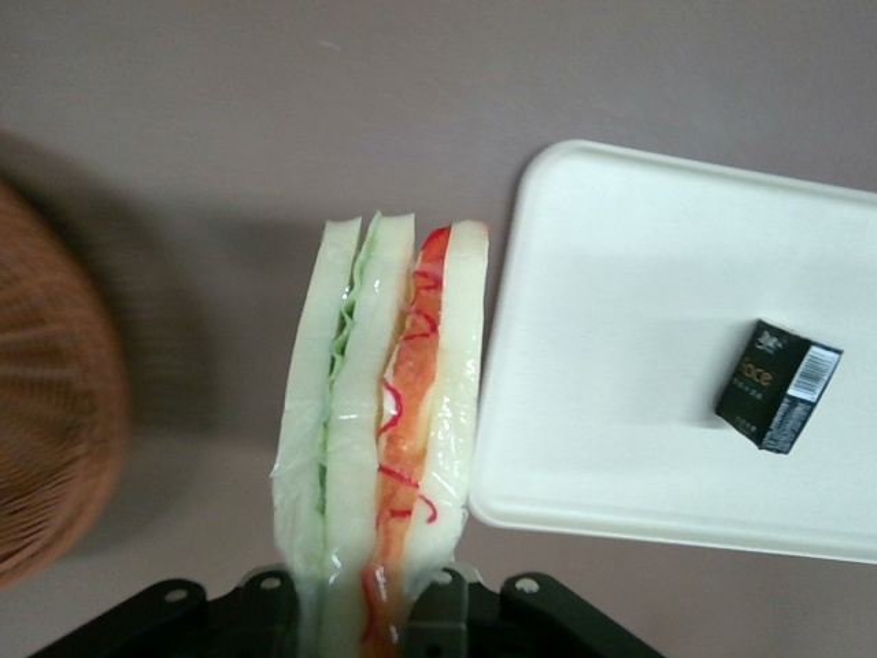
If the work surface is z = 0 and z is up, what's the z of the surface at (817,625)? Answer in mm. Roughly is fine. approximately 0 mm
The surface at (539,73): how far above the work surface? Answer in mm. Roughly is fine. approximately 0 mm
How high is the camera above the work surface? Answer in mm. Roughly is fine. approximately 338 mm
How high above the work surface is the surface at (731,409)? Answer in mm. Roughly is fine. approximately 23 mm
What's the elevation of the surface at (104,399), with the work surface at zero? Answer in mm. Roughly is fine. approximately 56 mm
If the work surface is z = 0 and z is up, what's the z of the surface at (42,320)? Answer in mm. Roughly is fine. approximately 18 mm
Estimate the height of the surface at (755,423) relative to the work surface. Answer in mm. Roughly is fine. approximately 47 mm
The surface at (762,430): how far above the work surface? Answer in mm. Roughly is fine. approximately 55 mm
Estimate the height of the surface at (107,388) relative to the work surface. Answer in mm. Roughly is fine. approximately 56 mm
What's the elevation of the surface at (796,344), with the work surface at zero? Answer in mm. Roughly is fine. approximately 51 mm
